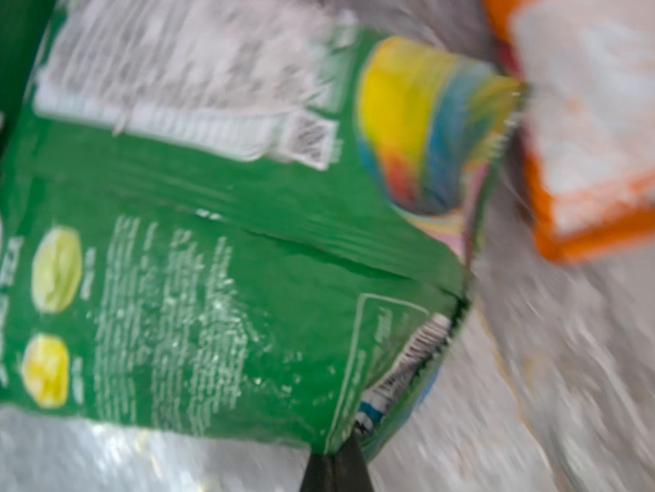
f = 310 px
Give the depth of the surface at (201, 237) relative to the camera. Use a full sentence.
The estimated depth of the surface at (201, 237) from the camera is 6.3 centimetres.
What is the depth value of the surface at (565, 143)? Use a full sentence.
The surface at (565, 143) sits 10.3 centimetres from the camera.
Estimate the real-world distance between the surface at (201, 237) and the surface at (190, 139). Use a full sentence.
Measured point to point, the surface at (201, 237) and the surface at (190, 139) are 2.1 centimetres apart.
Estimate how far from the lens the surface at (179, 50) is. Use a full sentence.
Seen from the camera, the surface at (179, 50) lies at a depth of 7.2 centimetres.
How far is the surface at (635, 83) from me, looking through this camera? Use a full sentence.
The surface at (635, 83) sits 10.0 centimetres from the camera.
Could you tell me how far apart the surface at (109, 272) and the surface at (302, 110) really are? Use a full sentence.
The 3D distance between the surface at (109, 272) and the surface at (302, 110) comes to 5.1 centimetres.
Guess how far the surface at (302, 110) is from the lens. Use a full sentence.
The camera is separated from the surface at (302, 110) by 7.2 centimetres.
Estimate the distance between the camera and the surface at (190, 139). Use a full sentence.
Relative to the camera, the surface at (190, 139) sits at a depth of 6.8 centimetres.
